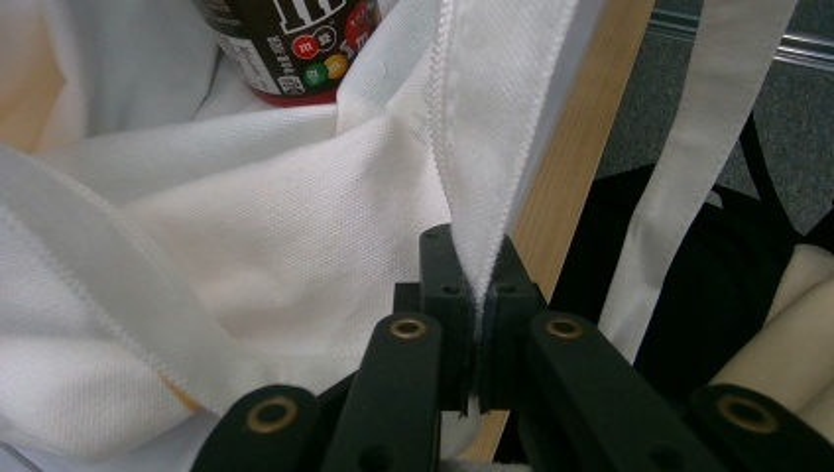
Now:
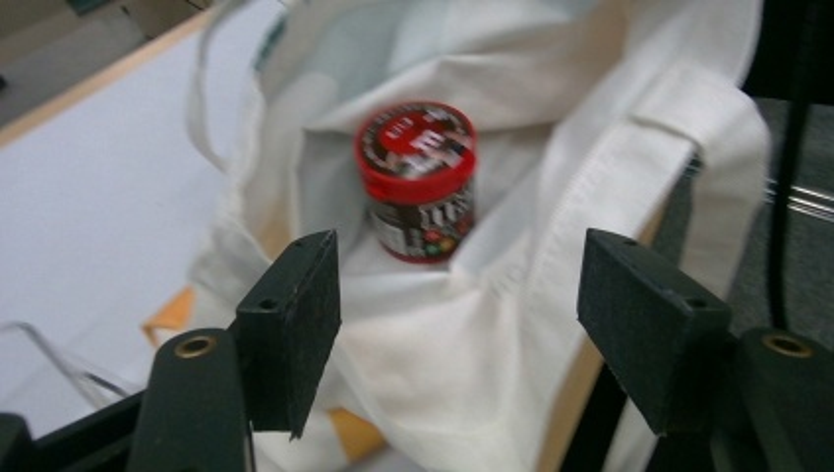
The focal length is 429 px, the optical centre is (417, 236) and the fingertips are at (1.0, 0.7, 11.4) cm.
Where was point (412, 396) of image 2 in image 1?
[281, 301]
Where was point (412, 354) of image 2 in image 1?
[276, 234]
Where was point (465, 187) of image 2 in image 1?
out of view
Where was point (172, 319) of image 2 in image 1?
out of view
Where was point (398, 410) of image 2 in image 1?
[261, 326]
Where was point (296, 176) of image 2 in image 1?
out of view
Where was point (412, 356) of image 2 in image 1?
[276, 237]
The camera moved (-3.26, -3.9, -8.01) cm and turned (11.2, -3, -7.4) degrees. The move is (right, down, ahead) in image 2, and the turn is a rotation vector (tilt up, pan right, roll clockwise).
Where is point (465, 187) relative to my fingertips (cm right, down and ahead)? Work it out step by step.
Same point in image 1: out of view, so can't triangulate
Depth ≈ 22.3 cm
Right of the camera = (x − centre x) × depth / focal length = (465 − 417) × 22.3 / 429 = 2.5 cm
Down from the camera = (y − centre y) × depth / focal length = (187 − 236) × 22.3 / 429 = -2.5 cm
From the fingertips = (right, down, depth) − fingertips = (2.5, -2.5, 22.3) − (1.0, 0.7, 11.4) = (1.5, -3.2, 10.9) cm
Is that point where the fingertips would close? no
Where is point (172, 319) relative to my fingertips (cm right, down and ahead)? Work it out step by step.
Same point in image 1: out of view, so can't triangulate
Depth ≈ 21.2 cm
Right of the camera ≈ -12.3 cm
Down from the camera ≈ 4.2 cm
From the fingertips = (right, down, depth) − fingertips = (-12.3, 4.2, 21.2) − (1.0, 0.7, 11.4) = (-13.3, 3.5, 9.8) cm
Is that point where the fingertips would close? no
